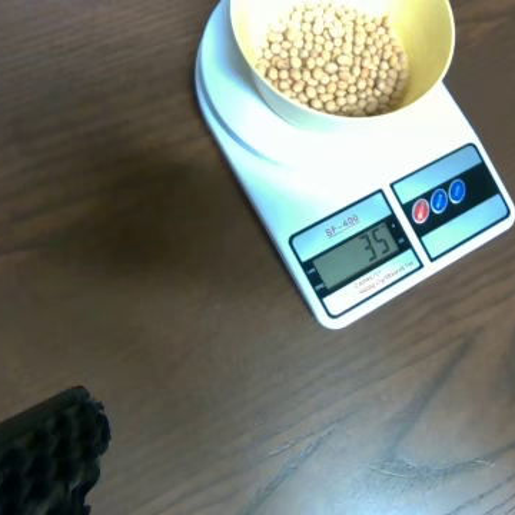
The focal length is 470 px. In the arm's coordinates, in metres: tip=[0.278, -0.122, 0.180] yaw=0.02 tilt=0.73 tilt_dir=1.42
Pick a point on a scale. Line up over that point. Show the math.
Scale: at (378, 205)
Spot straight below the gripper: (279, 395)
Error right in the image ~ 0.056 m
Error up in the image ~ 0.113 m
Image right, in the arm's axes = (cos(yaw), sin(yaw)) = (cos(0.02), sin(0.02)) = (1.000, 0.020)
Image up, in the arm's axes = (-sin(yaw), cos(yaw)) = (-0.020, 1.000)
Move = error right * image right + error up * image up = 0.056 * (1.000, 0.020) + 0.113 * (-0.020, 1.000) = (0.054, 0.114) m
Goal = tip + move = (0.278, -0.122) + (0.054, 0.114) = (0.332, -0.008) m
Length of the move = sqrt(0.054**2 + 0.114**2) = 0.126 m
Lined up already (within 0.02 m)? 0.126 >= 0.02, so no
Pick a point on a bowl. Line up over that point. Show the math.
Bowl: at (424, 27)
Spot straight below the gripper: (279, 395)
Error right in the image ~ 0.074 m
Error up in the image ~ 0.208 m
Image right, in the arm's axes = (cos(yaw), sin(yaw)) = (cos(0.02), sin(0.02)) = (1.000, 0.020)
Image up, in the arm's axes = (-sin(yaw), cos(yaw)) = (-0.020, 1.000)
Move = error right * image right + error up * image up = 0.074 * (1.000, 0.020) + 0.208 * (-0.020, 1.000) = (0.070, 0.209) m
Goal = tip + move = (0.278, -0.122) + (0.070, 0.209) = (0.348, 0.087) m
Length of the move = sqrt(0.070**2 + 0.209**2) = 0.220 m
Lined up already (within 0.02 m)? 0.220 >= 0.02, so no
